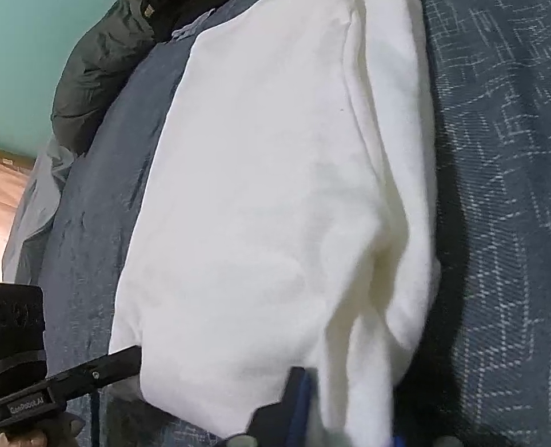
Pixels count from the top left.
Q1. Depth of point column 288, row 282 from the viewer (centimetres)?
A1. 13.2 cm

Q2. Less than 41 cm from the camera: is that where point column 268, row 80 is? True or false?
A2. True

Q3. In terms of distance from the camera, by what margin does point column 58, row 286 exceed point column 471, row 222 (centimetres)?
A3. 58.6 cm

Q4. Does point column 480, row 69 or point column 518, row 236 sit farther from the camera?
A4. Point column 480, row 69

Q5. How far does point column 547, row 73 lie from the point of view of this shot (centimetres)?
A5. 9.7 cm

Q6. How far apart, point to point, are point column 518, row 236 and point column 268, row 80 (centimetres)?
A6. 17.4 cm

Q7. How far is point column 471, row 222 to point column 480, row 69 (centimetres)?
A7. 7.3 cm

